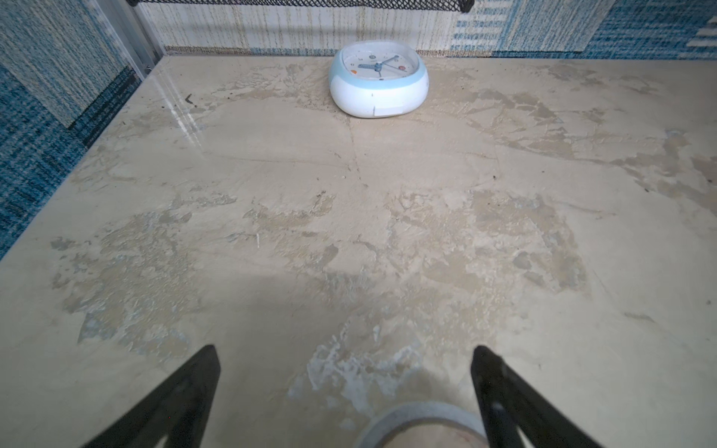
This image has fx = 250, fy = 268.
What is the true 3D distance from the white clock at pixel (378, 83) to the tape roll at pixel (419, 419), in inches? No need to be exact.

Roughly 10 inches in a straight line.

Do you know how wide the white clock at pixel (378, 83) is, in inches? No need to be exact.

Close to 4 inches.

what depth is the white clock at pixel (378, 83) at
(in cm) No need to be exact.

I'd estimate 25 centimetres.

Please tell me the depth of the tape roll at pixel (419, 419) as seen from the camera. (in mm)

Its depth is about 120 millimetres.

